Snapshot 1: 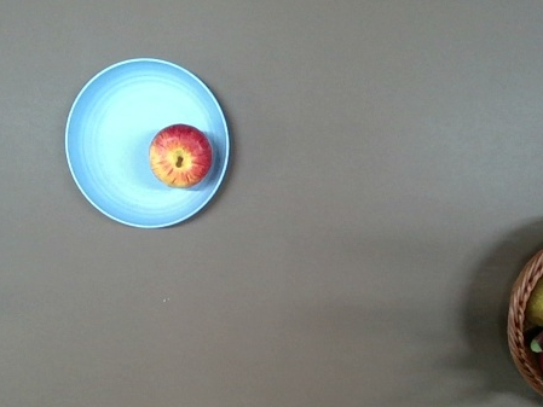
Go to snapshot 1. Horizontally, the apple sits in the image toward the left.
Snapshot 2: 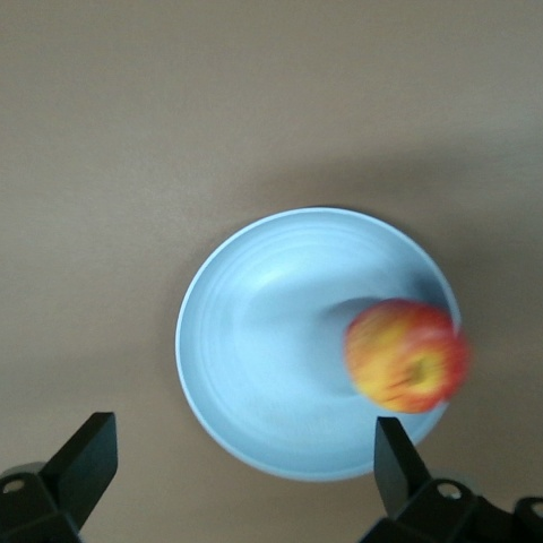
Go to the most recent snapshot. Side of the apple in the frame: right.
